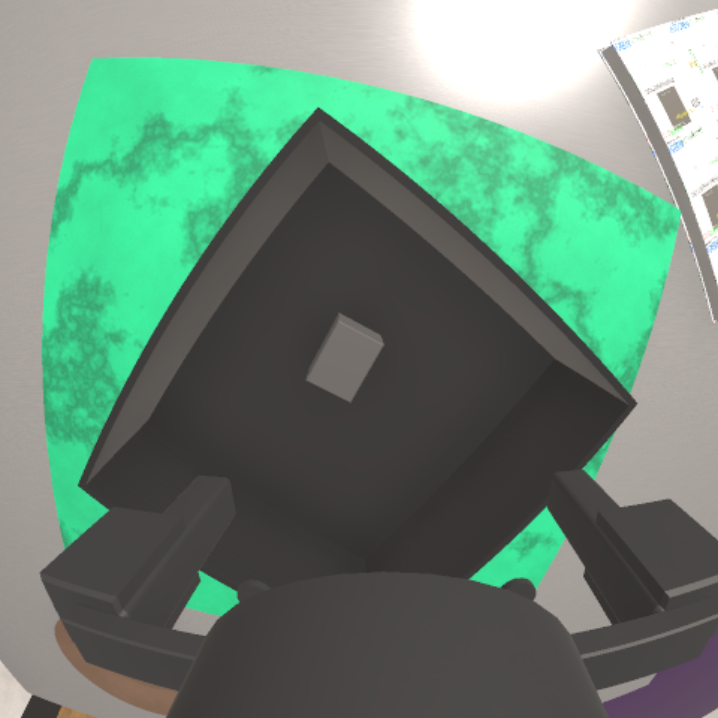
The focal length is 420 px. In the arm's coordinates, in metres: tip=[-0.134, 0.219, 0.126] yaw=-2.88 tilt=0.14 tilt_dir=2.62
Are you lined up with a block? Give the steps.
Block: at (344, 358)
Going straight down, the gripper lands at: (369, 378)
Offset right in the image ≈ -0.013 m
Offset up in the image ≈ 0.019 m
Image right, in the arm's axes = (cos(yaw), sin(yaw)) = (cos(-2.88), sin(-2.88)) = (-0.966, -0.259)
Image up, in the arm's axes = (-sin(yaw), cos(yaw)) = (0.259, -0.966)
Move = offset right × image right + offset up × image up = -0.013 × (-0.966, -0.259) + 0.019 × (0.259, -0.966) = (0.017, -0.015) m
Goal = tip + move = (-0.134, 0.219) + (0.017, -0.015) = (-0.117, 0.204) m
Length of the move = √(0.017² + (-0.015)²) = 0.023 m
Lined up (within 0.02 m)? 0.023 ≥ 0.02, so no
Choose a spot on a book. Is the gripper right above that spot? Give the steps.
Book: at (714, 154)
Going straight down, the gripper lands at: (369, 378)
Offset right in the image ≈ 0.225 m
Offset up in the image ≈ 0.141 m
Image right, in the arm's axes = (cos(yaw), sin(yaw)) = (cos(-2.88), sin(-2.88)) = (-0.966, -0.259)
Image up, in the arm's axes = (-sin(yaw), cos(yaw)) = (0.259, -0.966)
Move = offset right × image right + offset up × image up = 0.225 × (-0.966, -0.259) + 0.141 × (0.259, -0.966) = (-0.181, -0.194) m
Goal = tip + move = (-0.134, 0.219) + (-0.181, -0.194) = (-0.315, 0.025) m
Length of the move = √((-0.181)² + (-0.194)²) = 0.265 m
Lined up (within 0.02 m)? 0.265 ≥ 0.02, so no
